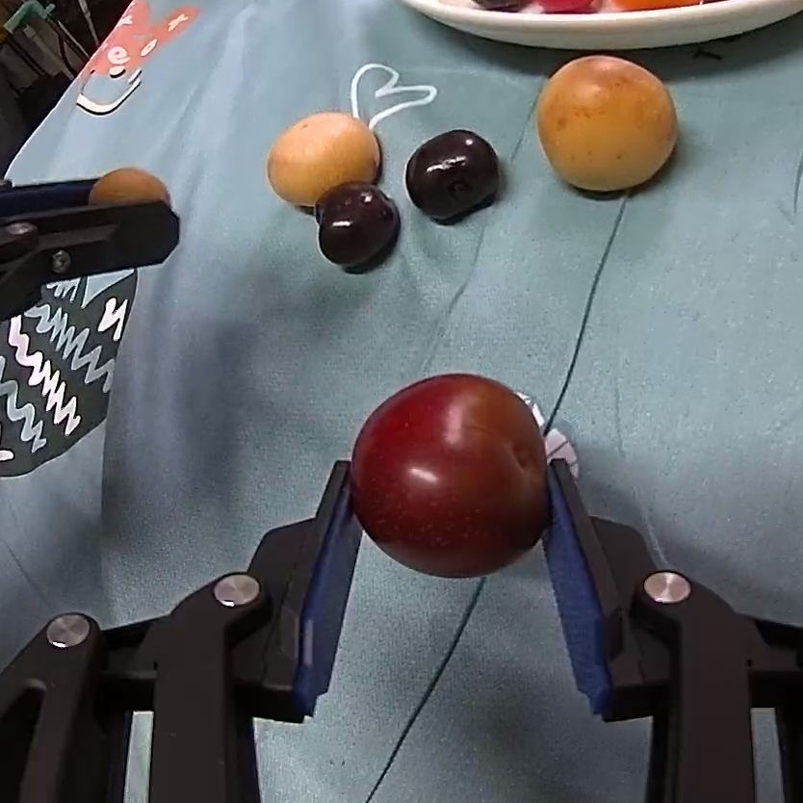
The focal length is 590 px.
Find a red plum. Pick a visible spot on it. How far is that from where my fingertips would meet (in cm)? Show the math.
Where the fingertips would meet: at (459, 491), depth ≈ 12.9 cm
Red plum: at (449, 471), depth ≈ 9.8 cm
Ahead = object depth − fingertip depth = 9.8 − 12.9 = -3.1 cm
Right of the fingertips ≈ -0.2 cm
Down from the fingertips ≈ -1.2 cm
Total distance = √(ahead² + right² + down²) = √((-3.1)² + (-0.2)² + (-1.2)²) = 3.3 cm
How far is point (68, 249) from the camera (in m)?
0.119
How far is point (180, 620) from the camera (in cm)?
6.6
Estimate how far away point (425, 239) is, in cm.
20.6
